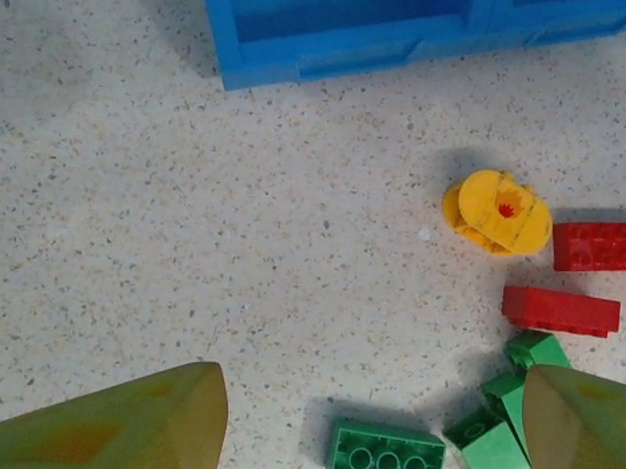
Is the end effector positioned to the right of the green brick located at (497, 468)?
Answer:
no
The green brick located at (497, 468) is fixed in place; which horizontal direction should the green lego located at (375, 458) be shifted to reach it?
Answer:
right
